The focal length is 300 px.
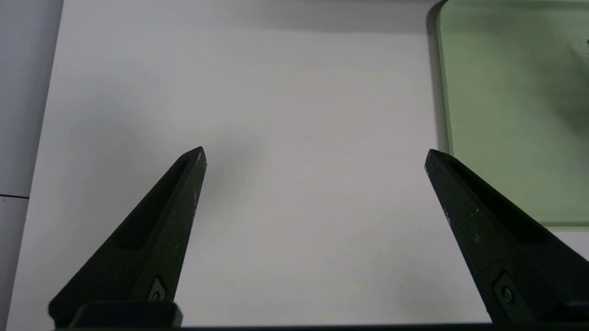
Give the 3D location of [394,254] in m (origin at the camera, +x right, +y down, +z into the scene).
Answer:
(0.099, 0.086, 0.291)

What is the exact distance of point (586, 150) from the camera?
32.2cm

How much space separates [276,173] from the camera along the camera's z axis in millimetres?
303

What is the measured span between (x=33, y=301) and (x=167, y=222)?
0.297 m

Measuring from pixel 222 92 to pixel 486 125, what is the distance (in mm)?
290

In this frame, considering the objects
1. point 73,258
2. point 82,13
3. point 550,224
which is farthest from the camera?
point 82,13

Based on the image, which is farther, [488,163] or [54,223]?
[488,163]

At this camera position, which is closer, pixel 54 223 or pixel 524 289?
pixel 524 289

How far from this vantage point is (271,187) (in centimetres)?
30.0

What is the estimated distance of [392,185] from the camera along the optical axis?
12.04 inches

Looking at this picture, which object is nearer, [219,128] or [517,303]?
[517,303]

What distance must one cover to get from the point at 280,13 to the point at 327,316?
0.328 metres

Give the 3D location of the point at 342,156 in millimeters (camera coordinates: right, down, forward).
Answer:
(50, -12, 310)

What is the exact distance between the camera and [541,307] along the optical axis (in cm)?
6.7

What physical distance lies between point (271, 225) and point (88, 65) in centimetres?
26.5

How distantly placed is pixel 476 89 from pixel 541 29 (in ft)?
0.398

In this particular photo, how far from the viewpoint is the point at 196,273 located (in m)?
0.280

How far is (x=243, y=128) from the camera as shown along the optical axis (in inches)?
12.26

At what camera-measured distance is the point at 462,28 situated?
34.6 cm

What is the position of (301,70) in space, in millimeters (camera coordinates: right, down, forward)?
(8, -107, 328)

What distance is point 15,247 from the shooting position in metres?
0.285

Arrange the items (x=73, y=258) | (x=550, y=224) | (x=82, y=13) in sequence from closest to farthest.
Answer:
(x=73, y=258)
(x=550, y=224)
(x=82, y=13)

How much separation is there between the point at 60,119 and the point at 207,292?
23.5 centimetres
